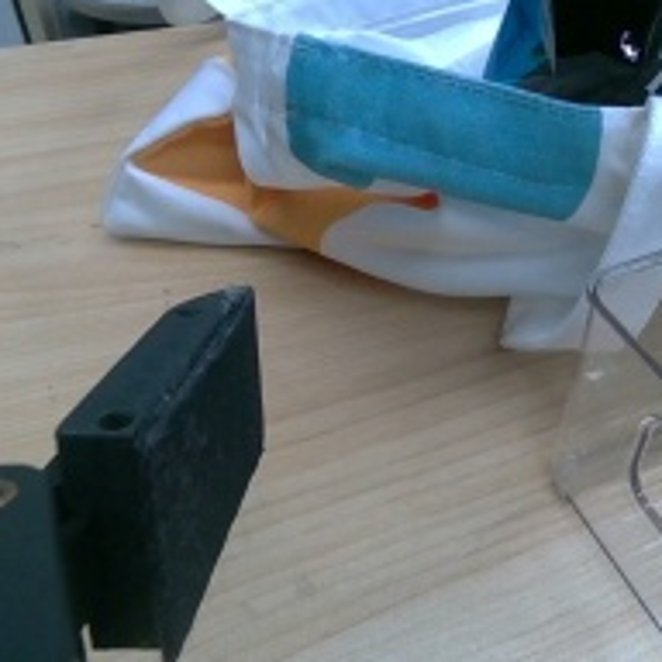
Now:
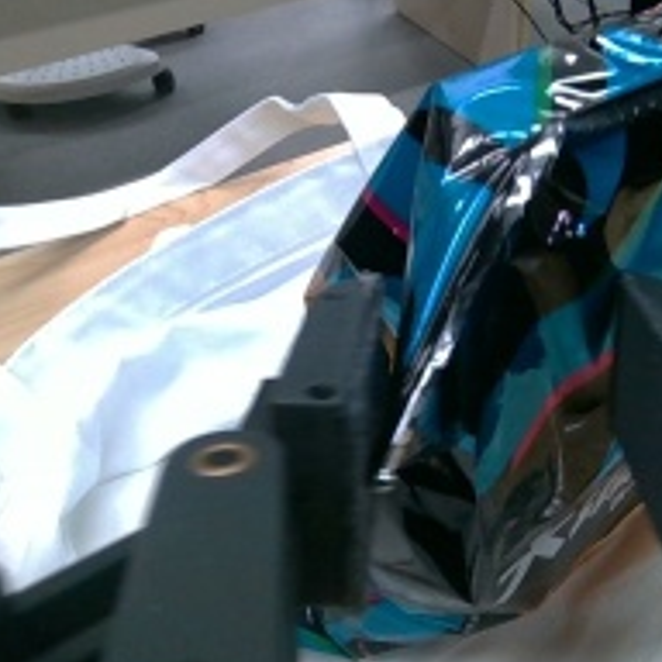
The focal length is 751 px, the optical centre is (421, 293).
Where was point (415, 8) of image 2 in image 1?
out of view
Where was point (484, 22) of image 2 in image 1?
hidden
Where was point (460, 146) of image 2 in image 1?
out of view
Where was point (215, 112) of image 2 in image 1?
hidden
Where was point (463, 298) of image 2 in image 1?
out of view
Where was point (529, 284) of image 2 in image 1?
out of view
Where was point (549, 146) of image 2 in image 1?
out of view
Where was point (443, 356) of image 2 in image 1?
out of view
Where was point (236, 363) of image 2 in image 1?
hidden
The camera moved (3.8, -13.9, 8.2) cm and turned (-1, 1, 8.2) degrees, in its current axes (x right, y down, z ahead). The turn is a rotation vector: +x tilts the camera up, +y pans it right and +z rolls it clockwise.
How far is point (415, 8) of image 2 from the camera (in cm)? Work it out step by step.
In image 1: out of view, so can't triangulate
Estimated depth ~ 196.3 cm
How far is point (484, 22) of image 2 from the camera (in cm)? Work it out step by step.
In image 1: hidden, so can't triangulate
Estimated depth ~ 170.5 cm
